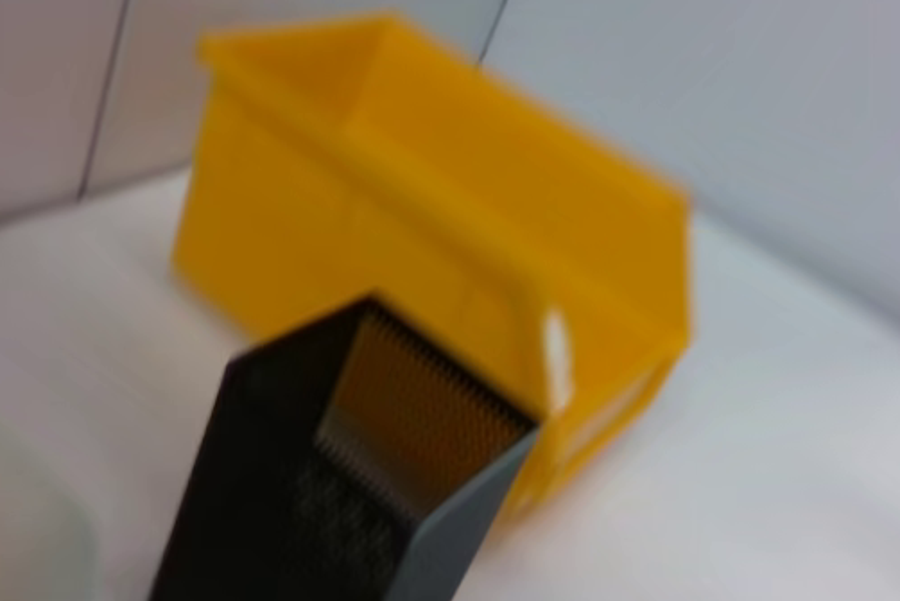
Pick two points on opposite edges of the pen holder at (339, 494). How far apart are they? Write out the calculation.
True size: about 9.4 cm
Opposite edges: (199, 446), (481, 542)
Size in the image = sqrt((481 - 199)^2 + (542 - 446)^2) = 298 px
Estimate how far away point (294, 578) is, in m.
0.308
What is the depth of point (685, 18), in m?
0.811
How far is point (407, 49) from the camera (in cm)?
55.9
